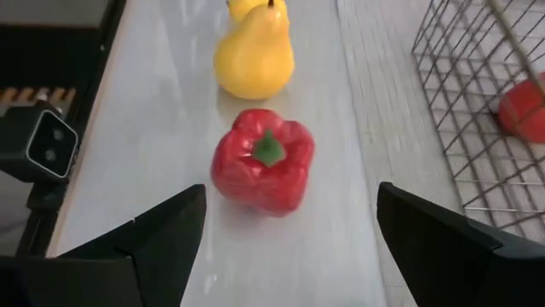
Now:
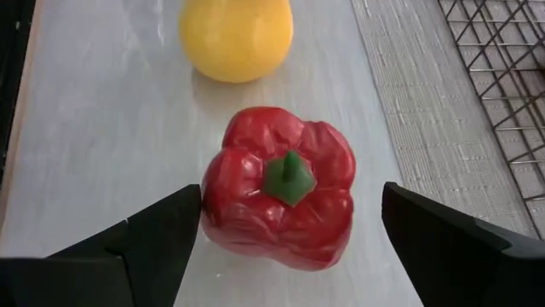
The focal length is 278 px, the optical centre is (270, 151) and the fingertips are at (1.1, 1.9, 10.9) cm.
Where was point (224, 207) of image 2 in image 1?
[225, 161]
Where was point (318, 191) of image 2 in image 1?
[286, 161]
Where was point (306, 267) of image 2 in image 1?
[276, 210]
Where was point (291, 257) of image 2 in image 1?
[266, 201]
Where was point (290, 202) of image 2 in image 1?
[266, 163]
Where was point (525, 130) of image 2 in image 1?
[476, 158]
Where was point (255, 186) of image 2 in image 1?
[247, 151]
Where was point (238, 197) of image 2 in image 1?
[235, 156]
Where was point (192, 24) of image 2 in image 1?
[222, 54]
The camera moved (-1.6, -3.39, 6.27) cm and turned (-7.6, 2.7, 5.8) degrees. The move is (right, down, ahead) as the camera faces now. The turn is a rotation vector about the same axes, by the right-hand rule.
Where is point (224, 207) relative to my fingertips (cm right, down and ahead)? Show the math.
Match in image 1: (225, 161)
Lens distortion: small
With the camera's turn undone = (225, 161) rotated by (7.6, -2.7, -5.8) degrees = (211, 129)
Disparity in y = 129 - 207 = -78 px
Pixels from centre = 129 - 151 = -22 px
Depth = (focal length × move down - pixels from centre × move ahead) / disparity = (278 × (-3.39) - (-22) × 6.27) / (-78) = (-942.42 - (-137.94)) / (-78) = -804.48 / (-78) = 10.3 cm
Right of the camera = (x - centre x) × depth / focal length = (224 - 270) × 10.3 / 278 = -1.7 cm
Down from the camera = (y - centre y) × depth / focal length = (207 - 151) × 10.3 / 278 = 2.1 cm
From the fingertips = (right, down, depth) - fingertips = (-1.7, 2.1, 10.3) - (1.1, 1.9, 10.9) = (-2.8, 0.2, -0.6) cm
Is that point where the fingertips would close? maybe
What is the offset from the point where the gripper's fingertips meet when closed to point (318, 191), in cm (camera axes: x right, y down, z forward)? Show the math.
Match in image 1: (286, 161)
Lens distortion: small
With the camera's turn undone = (286, 161) rotated by (7.6, -2.7, -5.8) degrees = (272, 123)
Disparity in y = 123 - 191 = -68 px
Pixels from centre = 123 - 151 = -28 px
Depth = (focal length × move down - pixels from centre × move ahead) / disparity = (278 × (-3.39) - (-28) × 6.27) / (-68) = (-942.42 - (-175.56)) / (-68) = -766.86 / (-68) = 11.3 cm
Right of the camera = (x - centre x) × depth / focal length = (318 - 270) × 11.3 / 278 = 2.0 cm
Down from the camera = (y - centre y) × depth / focal length = (191 - 151) × 11.3 / 278 = 1.6 cm
From the fingertips = (right, down, depth) - fingertips = (2.0, 1.6, 11.3) - (1.1, 1.9, 10.9) = (0.9, -0.3, 0.4) cm
Is that point where the fingertips would close? yes
